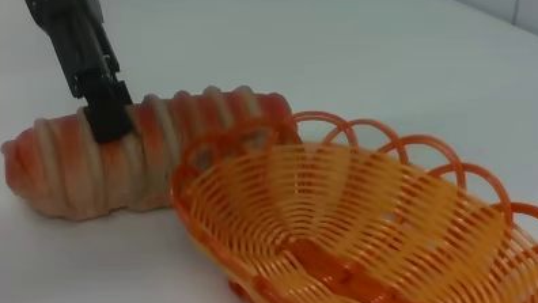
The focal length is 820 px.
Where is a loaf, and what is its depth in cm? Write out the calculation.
Position in the image: (69, 170)
Edge pixels: (140, 104), (160, 208)
Apparent span = √((160 - 140)² + (208 - 104)²) = 106 px
Real span ≈ 5.0 cm
Depth = focal length × real span / apparent span = 820 × 5.0 / 106 = 38.7 cm
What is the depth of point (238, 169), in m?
0.362
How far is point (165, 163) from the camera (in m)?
0.382
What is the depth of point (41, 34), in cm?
60.9
